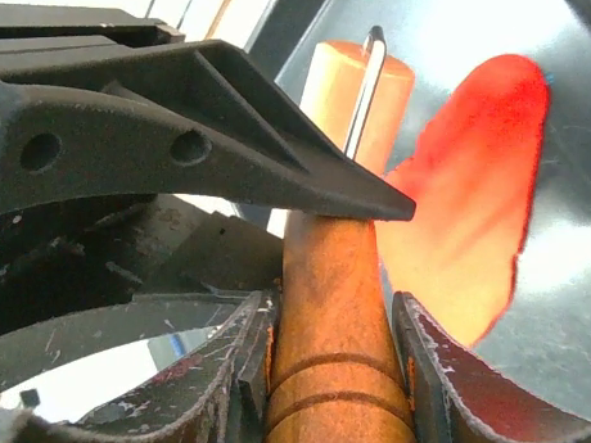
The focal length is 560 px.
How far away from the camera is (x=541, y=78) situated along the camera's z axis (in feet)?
0.734

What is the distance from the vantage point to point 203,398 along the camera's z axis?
7.8 cm

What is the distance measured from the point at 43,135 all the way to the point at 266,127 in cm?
6.5

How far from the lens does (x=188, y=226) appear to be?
179 mm

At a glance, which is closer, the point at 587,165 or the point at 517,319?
the point at 587,165

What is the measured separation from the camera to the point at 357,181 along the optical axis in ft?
0.535

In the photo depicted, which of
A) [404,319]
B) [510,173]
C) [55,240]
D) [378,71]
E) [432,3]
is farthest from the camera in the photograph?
[432,3]

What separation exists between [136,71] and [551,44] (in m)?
0.172

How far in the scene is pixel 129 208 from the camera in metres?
0.174

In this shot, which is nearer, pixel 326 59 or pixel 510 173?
pixel 326 59

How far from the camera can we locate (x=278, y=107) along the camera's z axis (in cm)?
16.7

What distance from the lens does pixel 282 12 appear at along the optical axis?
1.056 feet

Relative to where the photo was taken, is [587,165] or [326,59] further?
[587,165]

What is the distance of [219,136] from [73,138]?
0.035 metres

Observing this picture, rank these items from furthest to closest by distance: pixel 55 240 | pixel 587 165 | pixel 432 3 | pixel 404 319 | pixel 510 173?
pixel 432 3, pixel 510 173, pixel 587 165, pixel 55 240, pixel 404 319

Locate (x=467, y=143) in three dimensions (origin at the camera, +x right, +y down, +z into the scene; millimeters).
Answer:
(81, -37, 254)

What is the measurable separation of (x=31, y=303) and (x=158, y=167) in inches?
1.78

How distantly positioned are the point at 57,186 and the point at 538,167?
19.5 cm

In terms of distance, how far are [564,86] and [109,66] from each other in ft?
0.589

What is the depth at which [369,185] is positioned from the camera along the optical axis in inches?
6.46

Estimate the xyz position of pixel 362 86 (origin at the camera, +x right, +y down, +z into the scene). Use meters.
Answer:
(0.023, -0.046, 0.187)

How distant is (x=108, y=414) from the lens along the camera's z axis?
74 millimetres

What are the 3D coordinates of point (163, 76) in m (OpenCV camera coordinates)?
(-0.032, -0.035, 0.140)
